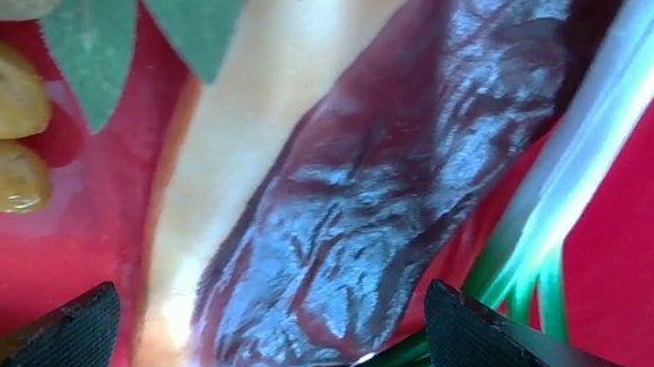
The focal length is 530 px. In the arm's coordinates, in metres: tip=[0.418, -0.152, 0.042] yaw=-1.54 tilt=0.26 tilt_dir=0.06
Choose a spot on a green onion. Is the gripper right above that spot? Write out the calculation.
Green onion: at (542, 196)
Where the gripper would land: (269, 286)
Error right in the picture ≈ 0.065 m
Error up in the picture ≈ 0.034 m
Picture right, in the arm's axes = (cos(yaw), sin(yaw)) = (cos(-1.54), sin(-1.54)) = (0.031, -1.000)
Picture up, in the arm's axes = (-sin(yaw), cos(yaw)) = (1.000, 0.031)
Move = error right * picture right + error up * picture up = 0.065 * (0.031, -1.000) + 0.034 * (1.000, 0.031) = (0.036, -0.064) m
Target = tip + move = (0.418, -0.152) + (0.036, -0.064) = (0.454, -0.216) m
Distance to move = sqrt(0.036^2 + (-0.064)^2) = 0.073 m
Lined up (within 0.02 m)? 0.073 >= 0.02, so no
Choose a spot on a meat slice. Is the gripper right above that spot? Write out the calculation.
Meat slice: at (381, 196)
Where the gripper would land: (269, 286)
Error right in the picture ≈ 0.029 m
Error up in the picture ≈ 0.029 m
Picture right, in the arm's axes = (cos(yaw), sin(yaw)) = (cos(-1.54), sin(-1.54)) = (0.031, -1.000)
Picture up, in the arm's axes = (-sin(yaw), cos(yaw)) = (1.000, 0.031)
Move = error right * picture right + error up * picture up = 0.029 * (0.031, -1.000) + 0.029 * (1.000, 0.031) = (0.030, -0.028) m
Target = tip + move = (0.418, -0.152) + (0.030, -0.028) = (0.448, -0.180) m
Distance to move = sqrt(0.030^2 + (-0.028)^2) = 0.041 m
Lined up (within 0.02 m)? 0.041 >= 0.02, so no
